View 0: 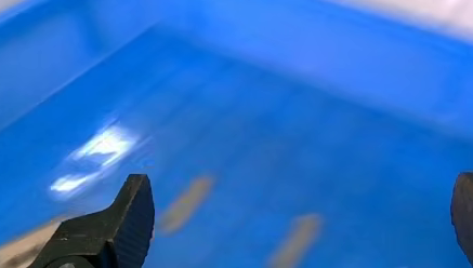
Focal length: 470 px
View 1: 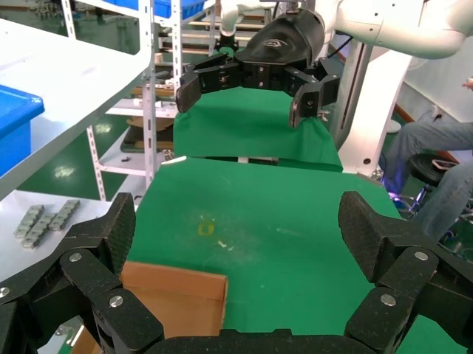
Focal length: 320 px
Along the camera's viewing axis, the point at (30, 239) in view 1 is 733 mm out.
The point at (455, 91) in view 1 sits 2854 mm from the camera.
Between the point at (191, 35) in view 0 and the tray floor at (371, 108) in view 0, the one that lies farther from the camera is the point at (191, 35) in view 0.
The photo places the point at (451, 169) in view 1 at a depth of 1564 mm.
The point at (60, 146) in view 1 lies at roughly 390 mm from the camera.
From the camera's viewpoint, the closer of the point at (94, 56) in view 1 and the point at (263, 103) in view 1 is the point at (94, 56) in view 1.
